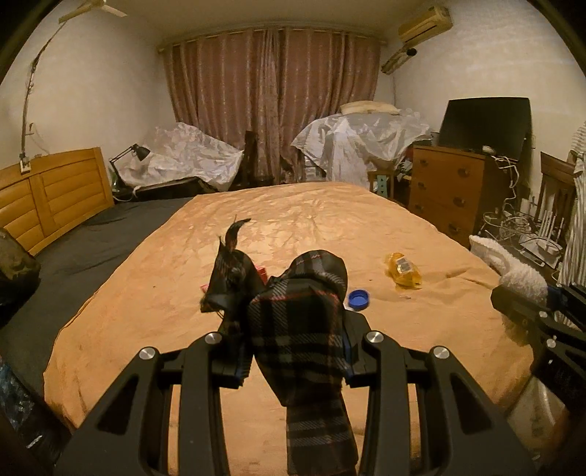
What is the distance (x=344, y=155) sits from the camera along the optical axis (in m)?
1.932

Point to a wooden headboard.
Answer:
(54, 197)

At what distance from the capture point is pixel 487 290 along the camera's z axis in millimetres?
371

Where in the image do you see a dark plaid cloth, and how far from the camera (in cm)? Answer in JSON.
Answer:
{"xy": [300, 330], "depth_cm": 8.1}

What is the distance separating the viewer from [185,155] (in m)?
1.923

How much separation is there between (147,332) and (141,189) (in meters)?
1.560

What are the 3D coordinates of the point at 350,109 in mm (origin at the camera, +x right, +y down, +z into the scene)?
(616, -1505, 2203)

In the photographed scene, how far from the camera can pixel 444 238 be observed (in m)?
0.613

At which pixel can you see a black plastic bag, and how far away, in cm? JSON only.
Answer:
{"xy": [229, 282], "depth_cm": 8.4}

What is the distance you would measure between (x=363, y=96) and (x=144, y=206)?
9.023 feet

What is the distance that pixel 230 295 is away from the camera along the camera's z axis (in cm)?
8.5

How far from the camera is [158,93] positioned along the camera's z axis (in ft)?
6.604

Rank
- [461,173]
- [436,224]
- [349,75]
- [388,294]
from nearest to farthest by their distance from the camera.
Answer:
[388,294] → [461,173] → [436,224] → [349,75]

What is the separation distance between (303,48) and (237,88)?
972 mm

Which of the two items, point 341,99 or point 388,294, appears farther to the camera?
point 341,99

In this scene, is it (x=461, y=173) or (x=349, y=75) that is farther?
(x=349, y=75)

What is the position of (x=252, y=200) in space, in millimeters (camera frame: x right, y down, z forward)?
(-233, -219, 1163)

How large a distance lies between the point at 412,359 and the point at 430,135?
2257mm

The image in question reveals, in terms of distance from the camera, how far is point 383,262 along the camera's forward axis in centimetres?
51.9

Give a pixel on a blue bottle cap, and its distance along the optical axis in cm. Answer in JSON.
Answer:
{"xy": [359, 298], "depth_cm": 39.5}

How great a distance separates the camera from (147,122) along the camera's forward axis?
1.890 m
